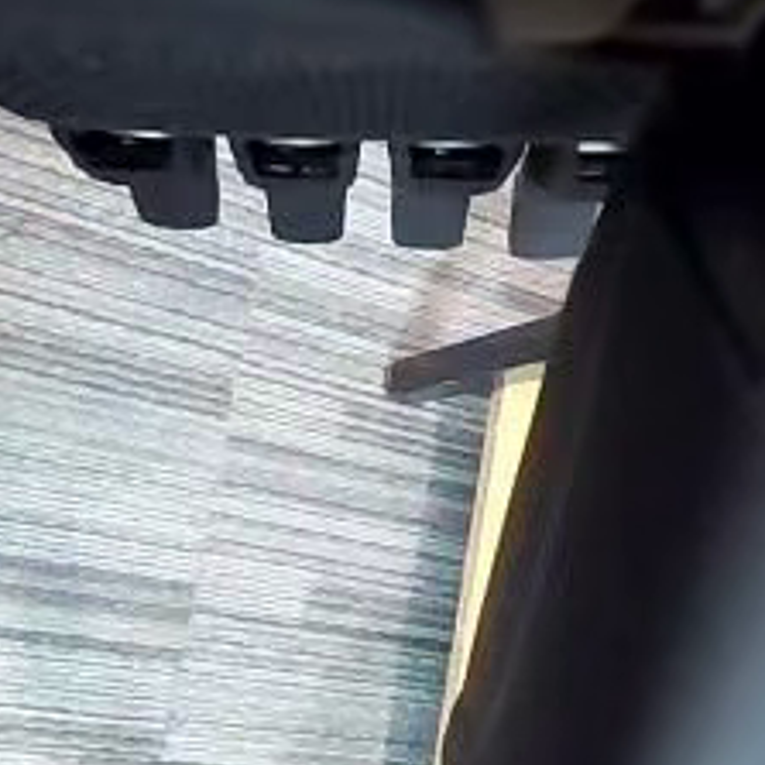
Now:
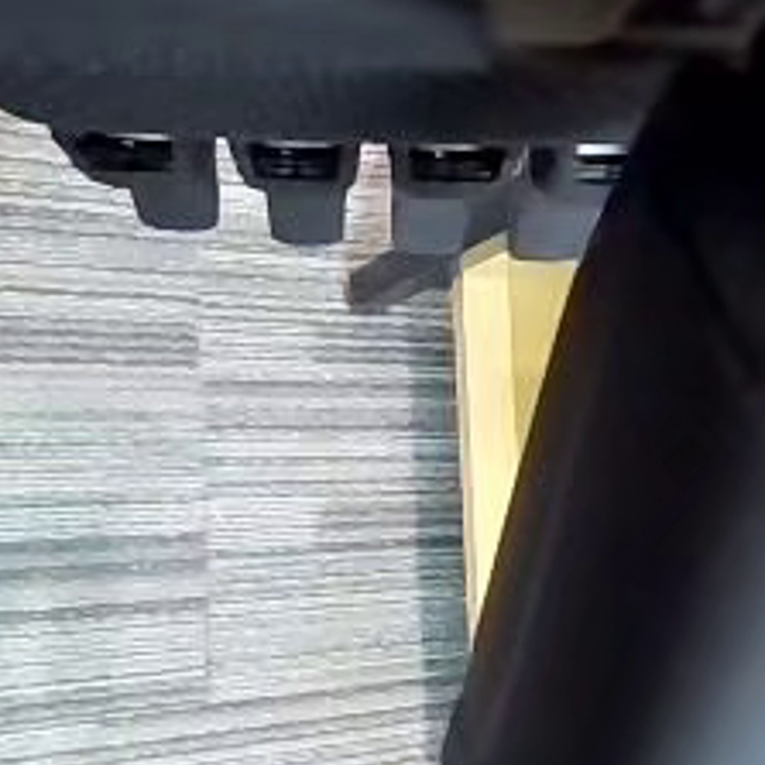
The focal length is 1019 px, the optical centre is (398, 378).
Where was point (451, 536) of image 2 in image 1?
[438, 640]
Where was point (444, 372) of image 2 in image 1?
[465, 476]
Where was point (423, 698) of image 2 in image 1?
out of view
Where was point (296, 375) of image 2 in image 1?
[319, 448]
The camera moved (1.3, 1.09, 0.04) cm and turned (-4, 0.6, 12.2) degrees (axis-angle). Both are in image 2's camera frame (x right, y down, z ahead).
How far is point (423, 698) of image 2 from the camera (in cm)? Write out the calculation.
In image 1: out of view, so can't triangulate
Estimated depth ≈ 64.4 cm
